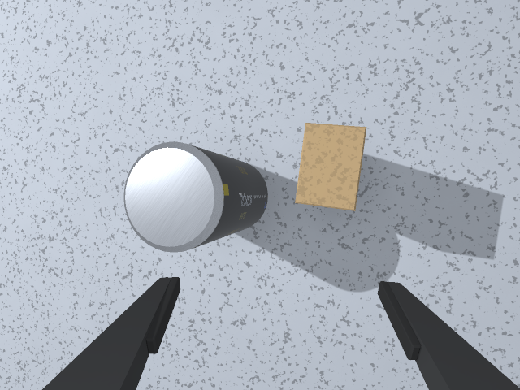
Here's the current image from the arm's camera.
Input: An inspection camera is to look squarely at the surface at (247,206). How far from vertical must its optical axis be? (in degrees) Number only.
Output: 90
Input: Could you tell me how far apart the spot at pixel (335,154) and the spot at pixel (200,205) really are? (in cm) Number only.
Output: 8.1
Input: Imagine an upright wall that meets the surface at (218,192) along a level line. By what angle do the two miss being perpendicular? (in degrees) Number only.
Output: 44
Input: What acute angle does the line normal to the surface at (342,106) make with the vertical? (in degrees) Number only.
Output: 0
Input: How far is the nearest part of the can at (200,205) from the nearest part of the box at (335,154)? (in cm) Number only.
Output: 3.9
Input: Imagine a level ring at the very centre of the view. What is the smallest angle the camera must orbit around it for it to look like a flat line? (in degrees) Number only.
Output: 76
